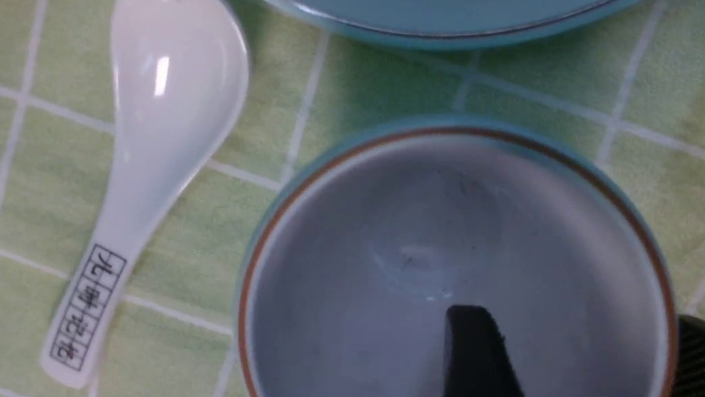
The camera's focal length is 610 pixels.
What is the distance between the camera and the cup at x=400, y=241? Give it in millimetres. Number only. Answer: 151
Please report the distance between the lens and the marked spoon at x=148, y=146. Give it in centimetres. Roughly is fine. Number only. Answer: 17
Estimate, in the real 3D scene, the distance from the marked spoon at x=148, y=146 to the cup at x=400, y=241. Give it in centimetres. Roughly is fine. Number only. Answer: 7
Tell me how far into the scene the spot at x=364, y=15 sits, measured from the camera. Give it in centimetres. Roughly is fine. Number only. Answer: 14
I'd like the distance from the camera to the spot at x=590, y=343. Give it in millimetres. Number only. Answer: 115
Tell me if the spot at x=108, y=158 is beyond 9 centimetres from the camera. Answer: yep
